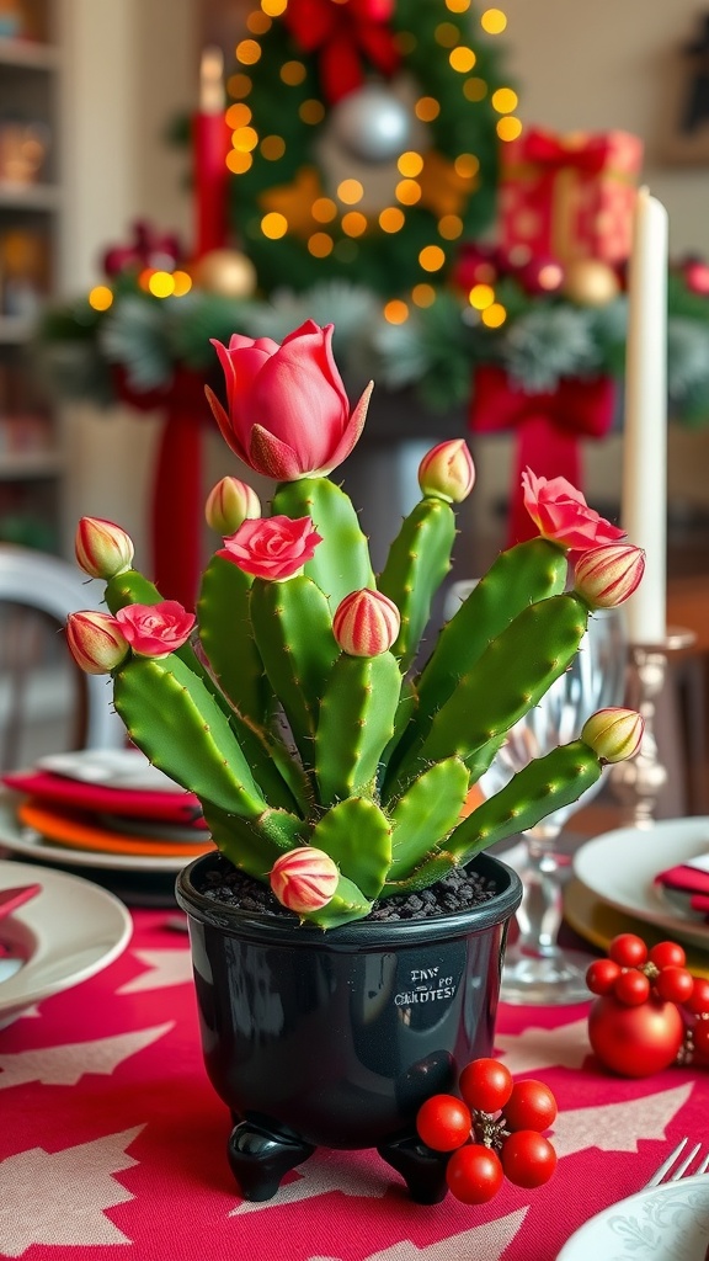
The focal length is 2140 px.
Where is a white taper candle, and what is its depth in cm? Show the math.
Position in the image: (645, 419)
Edges: (645, 189), (645, 642)
Span in pixels = 642 - 189 = 453 px
Actual span ≈ 23.5 cm
Distance = focal length × actual span / span in pixels = 2140 × 23.5 / 453 = 111.0 cm
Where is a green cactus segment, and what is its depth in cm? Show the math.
Position in the image: (510, 810)
Edges: (384, 894), (593, 753)
Span in pixels = √((593 - 384)² + (894 - 753)²) = 252 px
Actual span ≈ 9.5 cm
Distance = focal length × actual span / span in pixels = 2140 × 9.5 / 252 = 80.7 cm
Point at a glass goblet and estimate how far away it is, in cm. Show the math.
Position in the image: (542, 847)
Edges: (529, 1003), (598, 610)
Span in pixels = √((598 - 529)² + (1003 - 610)²) = 399 px
Actual span ≈ 19.1 cm
Distance = focal length × actual span / span in pixels = 2140 × 19.1 / 399 = 102.4 cm
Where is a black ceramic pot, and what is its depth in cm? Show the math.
Position in the image: (341, 1025)
Edges: (207, 1069), (500, 970)
Span in pixels = √((500 - 207)² + (1069 - 970)²) = 309 px
Actual span ≈ 11.5 cm
Distance = focal length × actual span / span in pixels = 2140 × 11.5 / 309 = 79.6 cm
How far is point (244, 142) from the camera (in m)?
3.065
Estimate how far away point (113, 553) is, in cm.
80.3
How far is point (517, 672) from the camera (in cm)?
79.7
